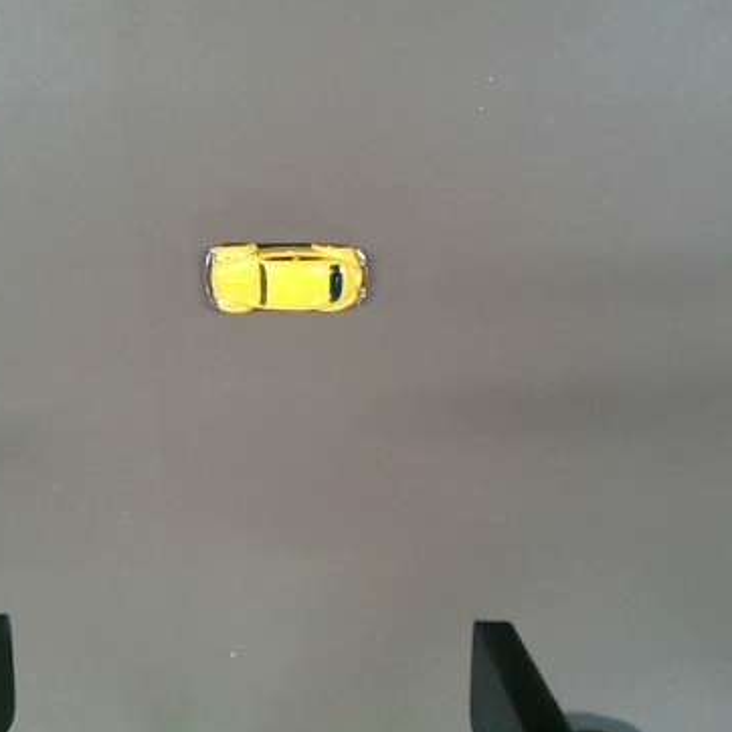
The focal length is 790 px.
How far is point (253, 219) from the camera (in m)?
0.554
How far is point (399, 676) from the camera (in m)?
0.668
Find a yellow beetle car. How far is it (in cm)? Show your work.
Position in the image: (286, 278)
Edges: (207, 279), (367, 279)
Size in pixels = 367 - 207 = 160 px
Physical size ≈ 11.1 cm
Distance from the camera = focal length × physical size / size in pixels = 790 × 11.1 / 160 = 54.8 cm
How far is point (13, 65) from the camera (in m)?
0.522
